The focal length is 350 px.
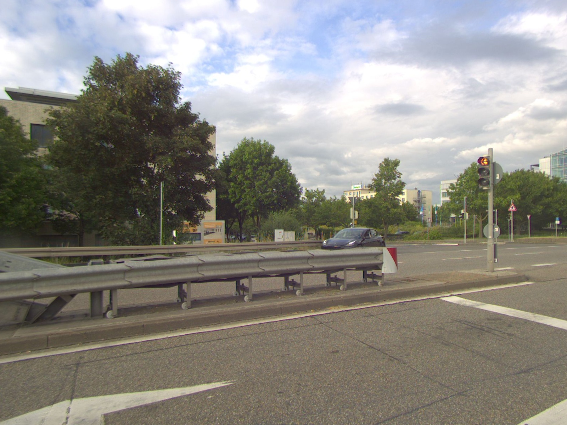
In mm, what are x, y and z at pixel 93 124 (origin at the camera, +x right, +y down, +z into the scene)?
(-7710, -3441, 14226)

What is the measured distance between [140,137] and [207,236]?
73.8ft

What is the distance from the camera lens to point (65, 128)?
14376 mm

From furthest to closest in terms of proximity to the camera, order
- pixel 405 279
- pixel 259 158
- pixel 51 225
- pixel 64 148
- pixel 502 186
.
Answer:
1. pixel 502 186
2. pixel 259 158
3. pixel 51 225
4. pixel 64 148
5. pixel 405 279

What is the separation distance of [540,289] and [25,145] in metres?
33.1

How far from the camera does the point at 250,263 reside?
5674 mm

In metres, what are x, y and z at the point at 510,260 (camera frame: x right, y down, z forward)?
(8.59, 1.75, 13.11)

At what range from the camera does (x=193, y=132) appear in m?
17.5

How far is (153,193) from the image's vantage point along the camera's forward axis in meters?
16.2

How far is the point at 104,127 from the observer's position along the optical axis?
14.3m

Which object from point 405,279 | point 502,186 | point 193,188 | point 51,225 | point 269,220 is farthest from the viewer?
point 502,186

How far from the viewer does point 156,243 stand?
14.0 metres

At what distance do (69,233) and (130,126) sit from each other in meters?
22.0

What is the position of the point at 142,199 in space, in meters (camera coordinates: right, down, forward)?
(-6.78, -0.58, 16.89)

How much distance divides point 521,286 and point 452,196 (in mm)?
51269

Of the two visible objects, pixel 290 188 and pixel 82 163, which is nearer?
pixel 82 163

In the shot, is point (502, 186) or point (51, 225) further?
point (502, 186)

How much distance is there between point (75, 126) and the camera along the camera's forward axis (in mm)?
14467

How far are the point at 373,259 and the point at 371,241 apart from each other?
356 millimetres

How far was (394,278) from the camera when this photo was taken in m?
7.60

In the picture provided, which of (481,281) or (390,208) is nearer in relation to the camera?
(481,281)

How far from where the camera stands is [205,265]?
17.3ft

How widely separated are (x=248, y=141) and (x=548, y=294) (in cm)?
3787
